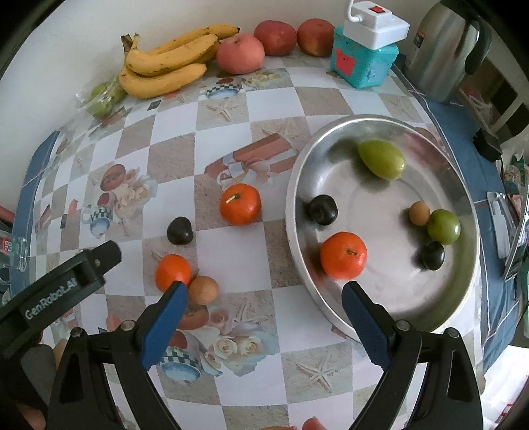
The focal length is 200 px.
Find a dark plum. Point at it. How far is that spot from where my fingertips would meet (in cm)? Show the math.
Where the fingertips would meet: pixel (265, 283), depth ≈ 12.9 cm
Dark plum: pixel (179, 231), depth ≈ 17.3 cm
Forward = object depth − fingertip depth = 17.3 − 12.9 = 4.4 cm
Right of the fingertips ≈ -7.7 cm
Down from the fingertips ≈ -3.3 cm
Distance = √(forward² + right² + down²) = √(4.4² + (-7.7)² + (-3.3)²) = 9.5 cm
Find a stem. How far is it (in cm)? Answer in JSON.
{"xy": [233, 197], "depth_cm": 15.9}
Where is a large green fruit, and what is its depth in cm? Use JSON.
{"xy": [382, 159], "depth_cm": 16.3}
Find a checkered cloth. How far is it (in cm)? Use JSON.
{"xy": [227, 248], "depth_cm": 18.3}
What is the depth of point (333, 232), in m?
0.178
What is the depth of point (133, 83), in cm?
21.9
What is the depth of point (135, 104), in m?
0.253
